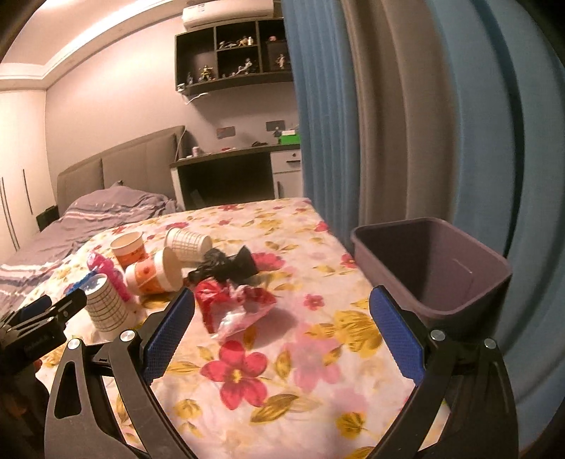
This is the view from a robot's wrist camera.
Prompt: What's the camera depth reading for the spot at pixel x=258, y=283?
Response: approx. 32.1 centimeters

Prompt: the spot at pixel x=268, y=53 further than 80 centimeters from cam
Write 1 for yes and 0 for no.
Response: 1

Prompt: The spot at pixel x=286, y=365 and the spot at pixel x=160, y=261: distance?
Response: approx. 21.8 centimeters

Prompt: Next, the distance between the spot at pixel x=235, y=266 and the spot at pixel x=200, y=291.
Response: approx. 6.8 centimeters

